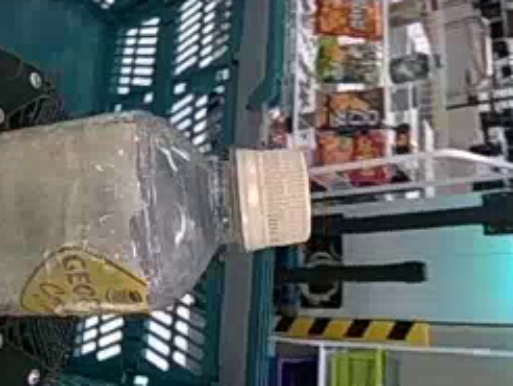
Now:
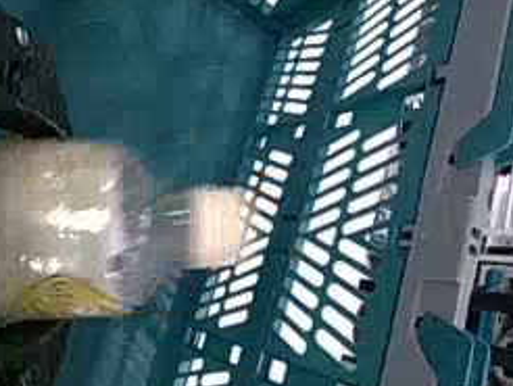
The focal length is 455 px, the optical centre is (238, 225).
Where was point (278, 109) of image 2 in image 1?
[127, 82]
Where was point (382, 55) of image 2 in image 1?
[199, 45]
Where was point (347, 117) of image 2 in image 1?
[182, 86]
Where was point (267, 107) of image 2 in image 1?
[115, 81]
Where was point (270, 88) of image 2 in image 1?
[115, 67]
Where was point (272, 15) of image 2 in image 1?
[109, 10]
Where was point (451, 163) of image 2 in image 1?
[247, 109]
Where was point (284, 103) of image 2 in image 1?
[132, 78]
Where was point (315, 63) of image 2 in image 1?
[152, 49]
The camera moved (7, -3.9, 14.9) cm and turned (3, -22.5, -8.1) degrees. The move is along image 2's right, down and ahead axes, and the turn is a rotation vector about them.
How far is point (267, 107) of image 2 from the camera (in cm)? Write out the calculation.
Match in image 1: (115, 81)
Lens distortion: small
With the camera's turn undone = (115, 81) rotated by (-3, 22.5, 8.1) degrees = (316, 107)
Disparity in x = 316 − 267 = 49 px
Pixels from centre = 316 − 238 = 78 px
Depth = (focal length × move right − pixels from centre × move ahead) ÷ disparity = (455 × 7 − 78 × 14.9) ÷ 49 = (3185 − 1162.2) ÷ 49 = 2022.8 ÷ 49 = 41.3 cm
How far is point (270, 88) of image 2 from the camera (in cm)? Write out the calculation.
Match in image 1: (115, 67)
Lens distortion: small
With the camera's turn undone = (115, 67) rotated by (-3, 22.5, 8.1) degrees = (318, 93)
Disparity in x = 318 − 270 = 48 px
Pixels from centre = 318 − 238 = 80 px
Depth = (focal length × move right − pixels from centre × move ahead) ÷ disparity = (455 × 7 − 80 × 14.9) ÷ 48 = (3185 − 1192) ÷ 48 = 1993 ÷ 48 = 41.5 cm
